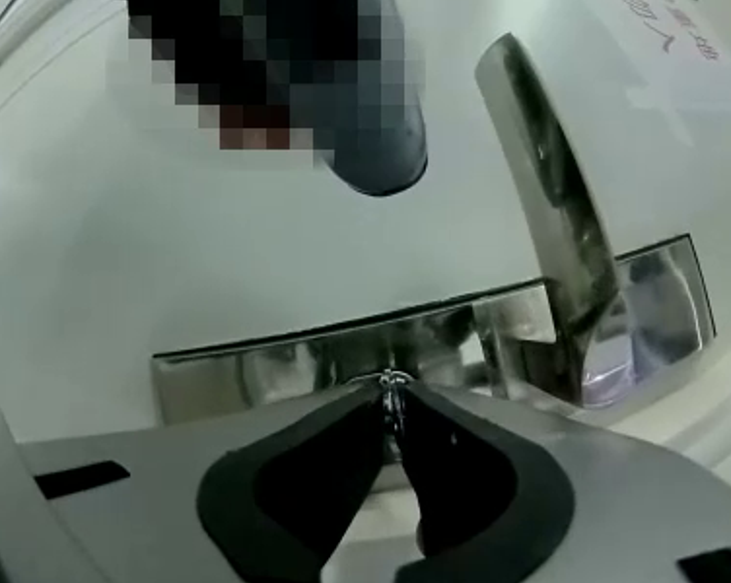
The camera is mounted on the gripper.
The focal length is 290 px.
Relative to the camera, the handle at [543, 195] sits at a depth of 8cm.
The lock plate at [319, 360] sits 15cm from the camera.
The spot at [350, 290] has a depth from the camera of 15cm.
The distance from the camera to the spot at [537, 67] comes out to 15cm.
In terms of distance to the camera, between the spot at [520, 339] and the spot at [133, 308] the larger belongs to the spot at [133, 308].
